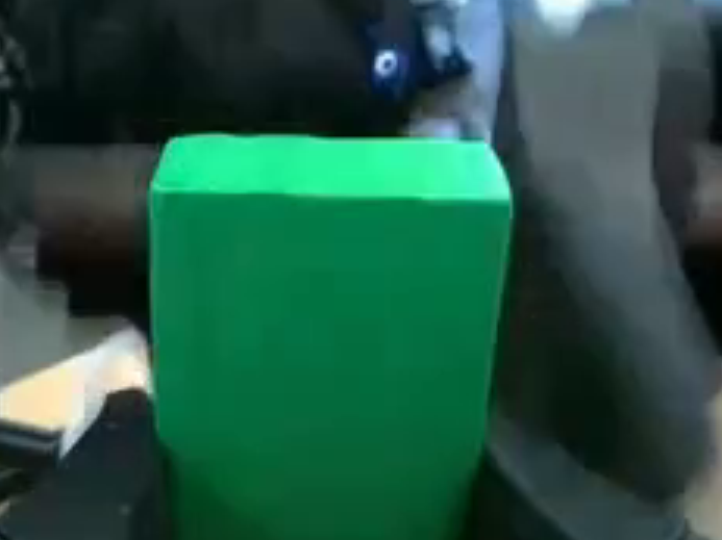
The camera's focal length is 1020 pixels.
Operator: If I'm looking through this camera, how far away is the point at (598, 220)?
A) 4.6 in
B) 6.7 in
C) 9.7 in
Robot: A
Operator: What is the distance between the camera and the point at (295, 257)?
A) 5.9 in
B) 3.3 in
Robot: B
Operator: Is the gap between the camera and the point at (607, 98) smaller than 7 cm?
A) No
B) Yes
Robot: A
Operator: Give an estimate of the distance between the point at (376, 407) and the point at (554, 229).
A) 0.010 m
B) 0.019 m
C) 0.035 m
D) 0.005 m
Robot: C
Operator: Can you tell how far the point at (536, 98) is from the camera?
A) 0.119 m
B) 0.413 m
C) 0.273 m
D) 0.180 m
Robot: A
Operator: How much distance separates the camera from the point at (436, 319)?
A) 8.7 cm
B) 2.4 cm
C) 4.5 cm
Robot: A
